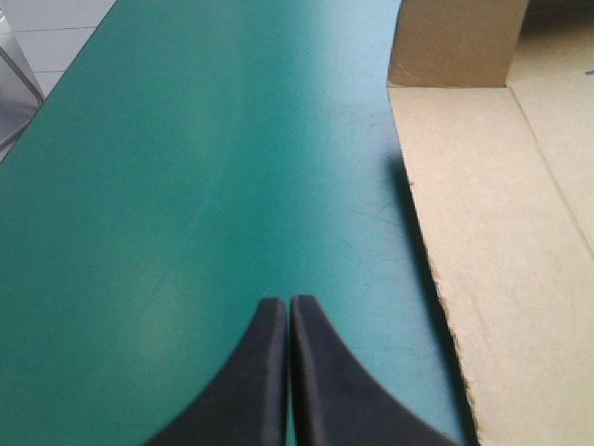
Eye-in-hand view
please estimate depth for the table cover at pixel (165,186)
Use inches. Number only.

15.4

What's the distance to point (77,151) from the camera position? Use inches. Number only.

17.0

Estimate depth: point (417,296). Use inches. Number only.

12.1

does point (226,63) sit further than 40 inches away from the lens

nope

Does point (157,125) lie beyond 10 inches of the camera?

yep

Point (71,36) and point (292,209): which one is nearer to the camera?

point (292,209)

